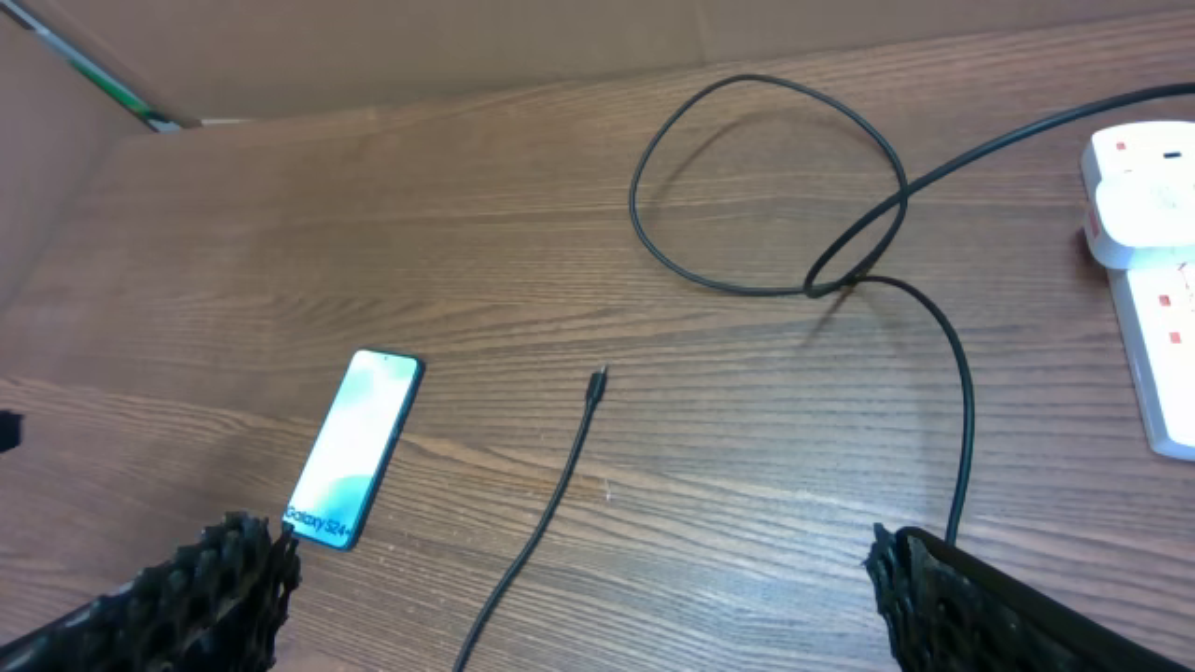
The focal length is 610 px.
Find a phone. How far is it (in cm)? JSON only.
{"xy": [338, 484], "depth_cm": 47.4}
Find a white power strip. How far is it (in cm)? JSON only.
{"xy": [1139, 157], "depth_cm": 36.0}
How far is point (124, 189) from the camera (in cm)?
82.2
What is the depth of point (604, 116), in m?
0.569
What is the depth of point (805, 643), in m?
0.333
